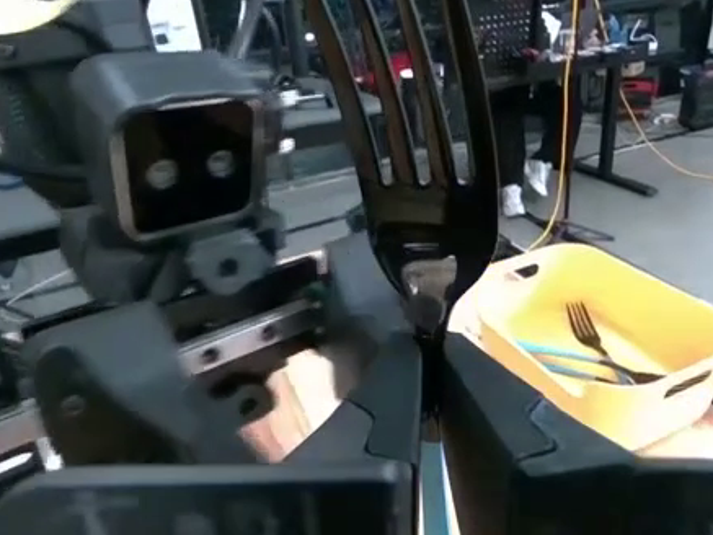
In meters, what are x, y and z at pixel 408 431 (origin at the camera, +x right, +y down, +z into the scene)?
(0.007, 0.020, 0.065)

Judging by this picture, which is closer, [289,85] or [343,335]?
[343,335]

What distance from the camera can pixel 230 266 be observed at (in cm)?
17.1

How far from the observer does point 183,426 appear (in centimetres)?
12.1

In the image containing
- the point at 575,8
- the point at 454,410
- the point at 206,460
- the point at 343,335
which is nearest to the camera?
the point at 454,410

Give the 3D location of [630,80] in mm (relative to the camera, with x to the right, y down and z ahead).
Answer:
(2128, -1450, 3966)

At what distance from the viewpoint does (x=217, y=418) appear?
124 mm

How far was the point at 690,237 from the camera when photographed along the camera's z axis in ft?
8.111

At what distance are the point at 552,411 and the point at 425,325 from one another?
3.6 centimetres

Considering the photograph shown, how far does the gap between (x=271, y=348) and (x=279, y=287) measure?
0.020 meters

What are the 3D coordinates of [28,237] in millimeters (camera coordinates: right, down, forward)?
(-511, -47, 848)

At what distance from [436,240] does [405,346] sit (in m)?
0.025

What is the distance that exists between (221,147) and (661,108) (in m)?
4.761

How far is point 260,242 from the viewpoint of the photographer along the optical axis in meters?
0.177

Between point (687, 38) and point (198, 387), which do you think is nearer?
point (198, 387)

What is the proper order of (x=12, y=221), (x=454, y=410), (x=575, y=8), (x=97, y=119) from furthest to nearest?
(x=575, y=8) > (x=12, y=221) > (x=97, y=119) > (x=454, y=410)

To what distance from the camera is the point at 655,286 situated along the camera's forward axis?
0.451 meters

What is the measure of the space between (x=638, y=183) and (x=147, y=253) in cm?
338.5

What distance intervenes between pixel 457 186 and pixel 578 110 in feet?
9.465

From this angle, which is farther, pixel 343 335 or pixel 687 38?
pixel 687 38

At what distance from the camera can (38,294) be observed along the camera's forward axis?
2.655 meters

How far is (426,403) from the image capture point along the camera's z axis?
0.092 metres

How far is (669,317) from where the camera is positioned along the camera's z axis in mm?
442
